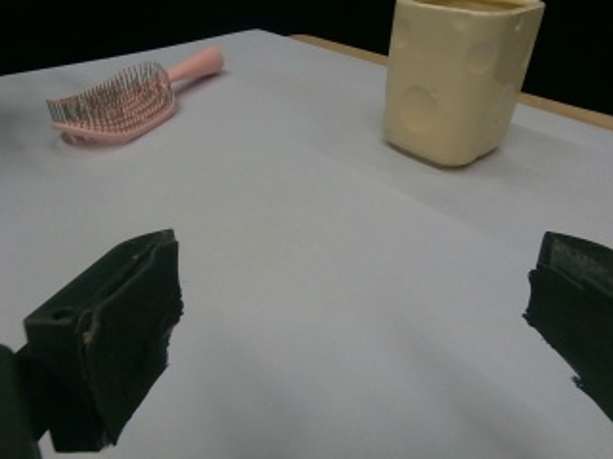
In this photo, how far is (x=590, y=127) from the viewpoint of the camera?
1.247 ft

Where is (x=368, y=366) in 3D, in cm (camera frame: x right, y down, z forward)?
(2.7, 6.0, 18.1)

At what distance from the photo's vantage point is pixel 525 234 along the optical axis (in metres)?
0.253

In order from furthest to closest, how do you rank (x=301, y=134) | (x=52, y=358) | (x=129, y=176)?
(x=301, y=134) > (x=129, y=176) > (x=52, y=358)

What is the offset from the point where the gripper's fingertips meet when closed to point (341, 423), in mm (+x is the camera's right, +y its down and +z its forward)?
(4, 69, 48)

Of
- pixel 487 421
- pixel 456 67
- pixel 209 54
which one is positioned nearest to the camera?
pixel 487 421

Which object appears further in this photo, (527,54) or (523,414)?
(527,54)

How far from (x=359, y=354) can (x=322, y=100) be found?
1.025 ft

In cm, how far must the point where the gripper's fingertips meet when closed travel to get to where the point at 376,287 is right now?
11.2

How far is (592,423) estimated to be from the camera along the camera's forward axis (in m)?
0.158

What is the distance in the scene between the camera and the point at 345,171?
1.034 ft

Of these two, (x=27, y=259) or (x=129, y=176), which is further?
(x=129, y=176)

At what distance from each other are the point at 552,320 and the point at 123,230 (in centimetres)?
24.1

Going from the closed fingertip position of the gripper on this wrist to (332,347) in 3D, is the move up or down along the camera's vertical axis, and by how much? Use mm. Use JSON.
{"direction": "down", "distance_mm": 47}

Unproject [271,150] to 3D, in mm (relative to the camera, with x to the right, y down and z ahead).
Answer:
(-29, -66, 344)

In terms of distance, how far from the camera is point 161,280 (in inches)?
3.36

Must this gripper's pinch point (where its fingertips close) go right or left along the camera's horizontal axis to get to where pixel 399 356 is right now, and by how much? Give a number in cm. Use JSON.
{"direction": "right", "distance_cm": 3.1}

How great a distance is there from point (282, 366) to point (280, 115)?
277mm

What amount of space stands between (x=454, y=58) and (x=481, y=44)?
17mm

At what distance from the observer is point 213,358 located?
0.184m

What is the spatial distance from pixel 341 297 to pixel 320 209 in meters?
0.080

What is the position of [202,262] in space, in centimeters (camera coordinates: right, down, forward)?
(-5.8, 1.9, 23.4)

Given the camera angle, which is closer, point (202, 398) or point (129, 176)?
point (202, 398)

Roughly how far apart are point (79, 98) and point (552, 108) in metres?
0.477

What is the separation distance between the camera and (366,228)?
259 mm

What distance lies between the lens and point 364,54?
25.09 inches

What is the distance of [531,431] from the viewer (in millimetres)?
157
